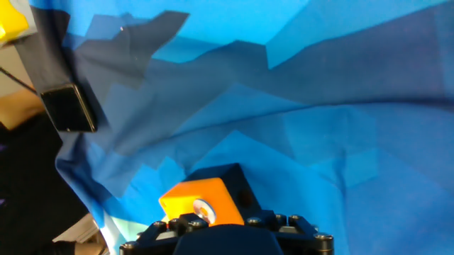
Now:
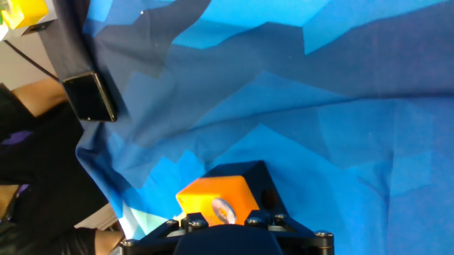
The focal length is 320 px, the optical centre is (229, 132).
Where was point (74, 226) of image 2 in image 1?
[53, 240]
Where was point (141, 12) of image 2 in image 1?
[121, 28]
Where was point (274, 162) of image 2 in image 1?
[248, 164]
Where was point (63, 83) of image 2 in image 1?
[41, 95]
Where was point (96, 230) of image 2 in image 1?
[75, 243]
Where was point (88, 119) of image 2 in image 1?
[67, 130]
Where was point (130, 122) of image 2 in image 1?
[110, 132]
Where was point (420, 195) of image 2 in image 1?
[369, 186]
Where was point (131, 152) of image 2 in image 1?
[112, 161]
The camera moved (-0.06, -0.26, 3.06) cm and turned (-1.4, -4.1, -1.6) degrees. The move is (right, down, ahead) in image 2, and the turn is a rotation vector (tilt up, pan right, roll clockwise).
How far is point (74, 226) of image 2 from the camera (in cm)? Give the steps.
In image 1: (53, 240)
Lens distortion: small
Corrected for the turn = (53, 240) rotated by (1.4, 4.1, 1.6) degrees = (80, 223)
Shift in x = 80 - 74 = 6 px, too small to triangulate
Depth by eye ≈ 92.8 cm
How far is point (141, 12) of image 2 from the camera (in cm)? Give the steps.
In image 1: (121, 28)
Lens distortion: small
Corrected for the turn = (121, 28) rotated by (1.4, 4.1, 1.6) degrees = (148, 19)
Shift in x = 148 - 141 = 7 px, too small to triangulate
Depth by eye ≈ 33.5 cm
